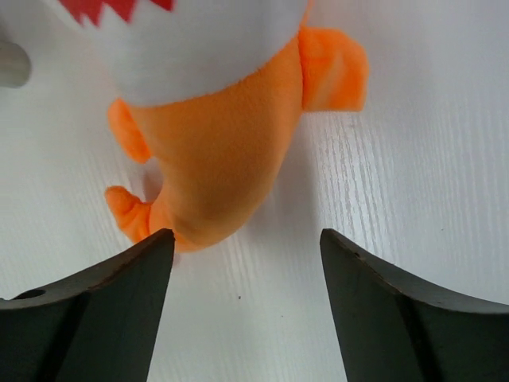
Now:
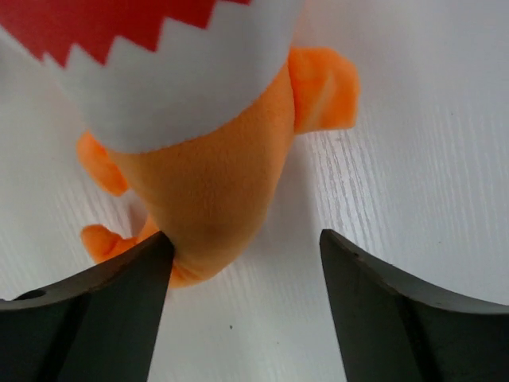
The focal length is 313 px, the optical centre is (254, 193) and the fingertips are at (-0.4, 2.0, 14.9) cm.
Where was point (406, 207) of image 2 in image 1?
[411, 194]
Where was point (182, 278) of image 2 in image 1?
[189, 244]
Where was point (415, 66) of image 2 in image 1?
[426, 62]
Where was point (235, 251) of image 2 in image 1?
[239, 219]
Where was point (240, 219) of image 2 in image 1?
[244, 185]
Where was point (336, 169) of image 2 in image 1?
[347, 153]
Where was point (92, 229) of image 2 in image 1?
[115, 189]
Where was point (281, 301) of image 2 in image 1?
[284, 274]
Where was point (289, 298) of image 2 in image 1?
[291, 272]
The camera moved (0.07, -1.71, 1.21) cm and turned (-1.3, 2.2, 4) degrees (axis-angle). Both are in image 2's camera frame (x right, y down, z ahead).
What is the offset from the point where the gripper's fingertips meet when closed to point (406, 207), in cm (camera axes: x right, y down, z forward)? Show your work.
Same point in image 1: (411, 194)
Lens distortion: small
With the camera's turn undone = (411, 194) rotated by (1.3, -2.2, -4) degrees = (396, 177)
Parallax in y = 177 - 207 = -30 px
Pixels from centre = 177 - 193 = -16 px
Depth = (focal length · move down - pixels from centre · move ahead) / parallax = (313 · (-1.71) - (-16) · 1.21) / (-30) = (-535.23 - (-19.36)) / (-30) = -515.87 / (-30) = 17.2 cm
Right of the camera = (x - centre x) · depth / focal length = (406 - 254) · 17.2 / 313 = 8.4 cm
Down from the camera = (y - centre y) · depth / focal length = (207 - 193) · 17.2 / 313 = 0.8 cm
From the fingertips = (right, down, depth) - fingertips = (8.4, 0.8, 17.2) - (-0.4, 2.0, 14.9) = (8.8, -1.2, 2.3) cm
Between the fingers? no
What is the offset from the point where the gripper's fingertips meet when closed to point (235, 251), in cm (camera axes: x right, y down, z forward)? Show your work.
Same point in image 1: (239, 219)
Lens distortion: small
With the camera's turn undone = (239, 219) rotated by (1.3, -2.2, -4) degrees = (229, 213)
Parallax in y = 213 - 251 = -38 px
Pixels from centre = 213 - 193 = 20 px
Depth = (focal length · move down - pixels from centre · move ahead) / parallax = (313 · (-1.71) - 20 · 1.21) / (-38) = (-535.23 - 24.2) / (-38) = -559.43 / (-38) = 14.7 cm
Right of the camera = (x - centre x) · depth / focal length = (235 - 254) · 14.7 / 313 = -0.9 cm
Down from the camera = (y - centre y) · depth / focal length = (251 - 193) · 14.7 / 313 = 2.7 cm
From the fingertips = (right, down, depth) - fingertips = (-0.9, 2.7, 14.7) - (-0.4, 2.0, 14.9) = (-0.5, 0.7, -0.2) cm
Between the fingers? yes
